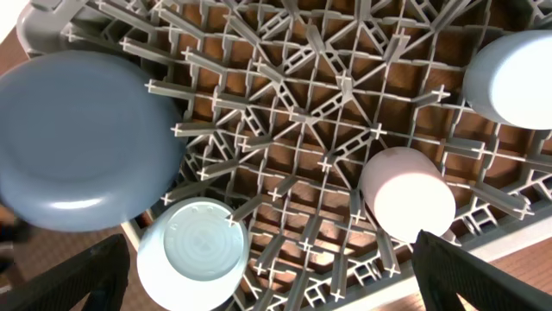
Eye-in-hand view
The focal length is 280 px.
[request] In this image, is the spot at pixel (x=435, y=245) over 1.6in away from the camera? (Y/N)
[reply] Y.
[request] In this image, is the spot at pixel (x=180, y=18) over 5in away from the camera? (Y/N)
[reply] Y.
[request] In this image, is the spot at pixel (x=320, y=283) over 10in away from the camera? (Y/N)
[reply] Y.
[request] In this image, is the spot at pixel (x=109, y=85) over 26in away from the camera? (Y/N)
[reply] N.
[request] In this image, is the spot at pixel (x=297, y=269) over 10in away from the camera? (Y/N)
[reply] Y.
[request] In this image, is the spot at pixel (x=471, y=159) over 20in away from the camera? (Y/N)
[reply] N.
